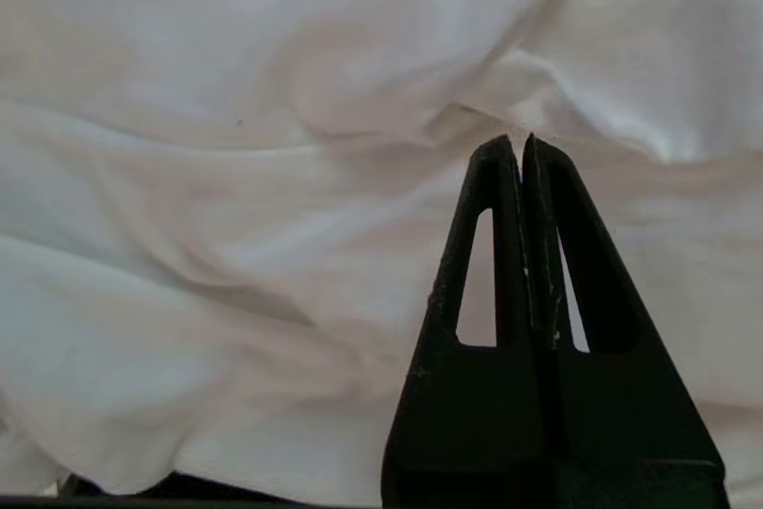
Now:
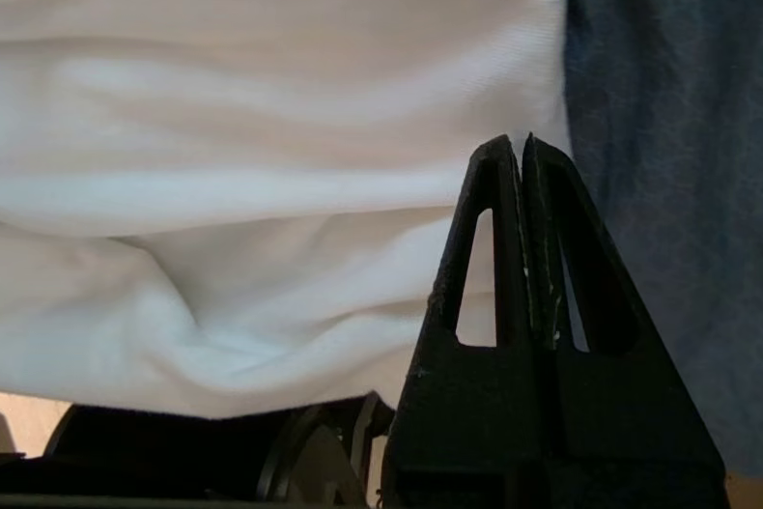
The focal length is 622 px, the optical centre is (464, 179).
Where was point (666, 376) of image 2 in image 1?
on the gripper
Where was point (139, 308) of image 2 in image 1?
hidden
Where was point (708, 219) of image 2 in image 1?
out of view
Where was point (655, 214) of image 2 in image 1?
out of view
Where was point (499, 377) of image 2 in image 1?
on the gripper
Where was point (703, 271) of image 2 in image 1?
out of view
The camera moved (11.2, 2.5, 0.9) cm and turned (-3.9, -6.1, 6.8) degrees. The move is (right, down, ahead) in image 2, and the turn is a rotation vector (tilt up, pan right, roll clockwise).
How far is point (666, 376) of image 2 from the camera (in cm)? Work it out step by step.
Same point in image 1: it moves with the camera, so can't triangulate
Estimated depth ≈ 8.1 cm
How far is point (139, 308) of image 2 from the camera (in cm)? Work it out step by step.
Same point in image 1: hidden, so can't triangulate
Estimated depth ≈ 16.7 cm
